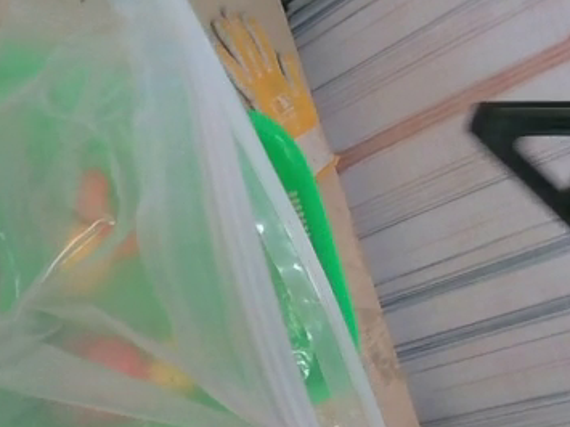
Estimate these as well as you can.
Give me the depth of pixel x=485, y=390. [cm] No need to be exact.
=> 81 centimeters
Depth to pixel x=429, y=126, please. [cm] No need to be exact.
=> 86 centimeters
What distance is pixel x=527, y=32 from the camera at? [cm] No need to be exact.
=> 79 centimeters
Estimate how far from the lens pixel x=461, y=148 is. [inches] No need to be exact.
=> 33 inches
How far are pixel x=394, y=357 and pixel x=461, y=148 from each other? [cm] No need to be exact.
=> 29 centimeters
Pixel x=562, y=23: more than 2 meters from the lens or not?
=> nope
